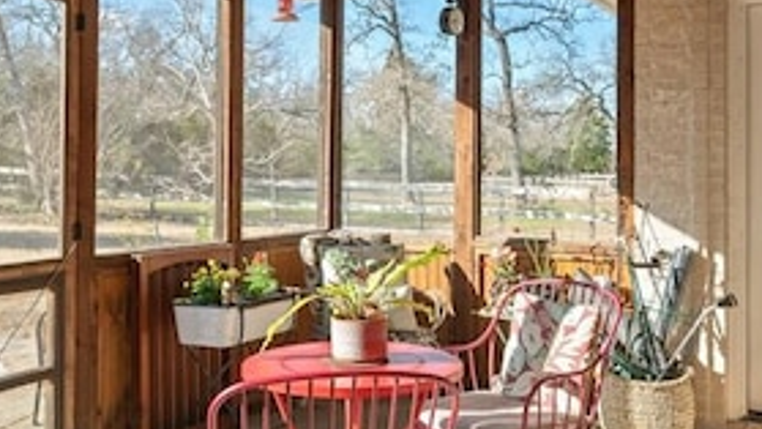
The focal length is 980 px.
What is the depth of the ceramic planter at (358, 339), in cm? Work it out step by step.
Opposite edges: (329, 339), (388, 339)
Actual span ≈ 19.1 cm
Apparent span = 388 - 329 = 59 px
Depth = focal length · actual span / apparent span = 980 · 19.1 / 59 = 317.3 cm
